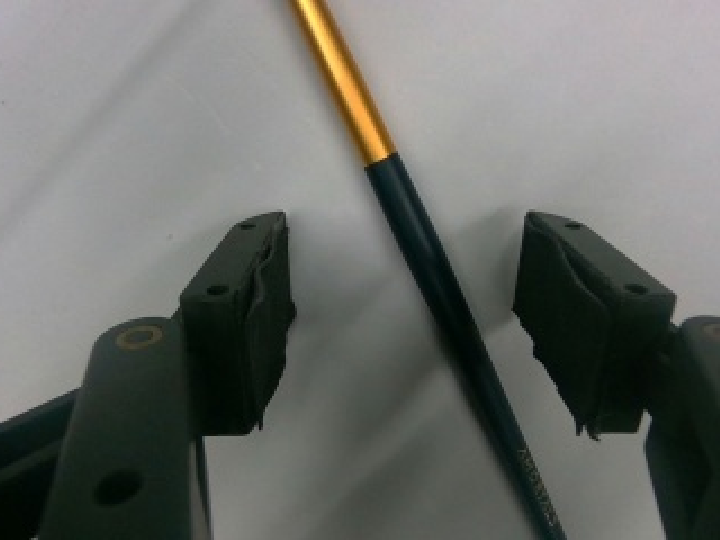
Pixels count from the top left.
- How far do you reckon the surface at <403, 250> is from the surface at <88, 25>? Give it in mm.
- 77mm.
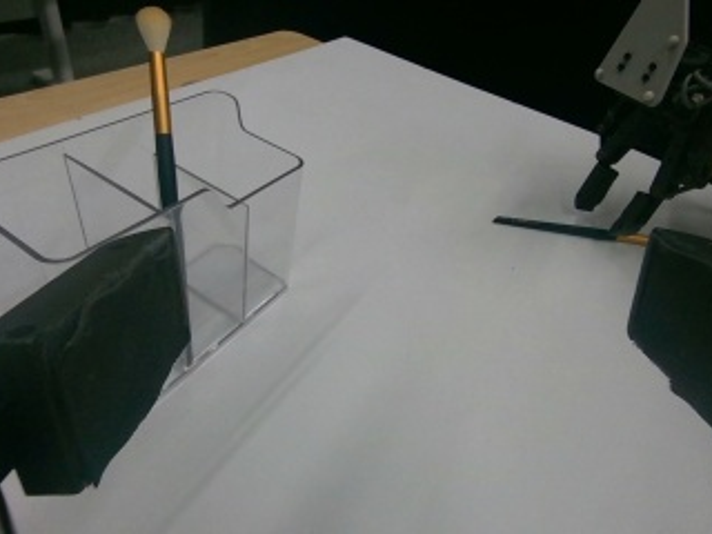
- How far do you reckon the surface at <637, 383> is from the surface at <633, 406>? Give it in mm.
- 19mm.
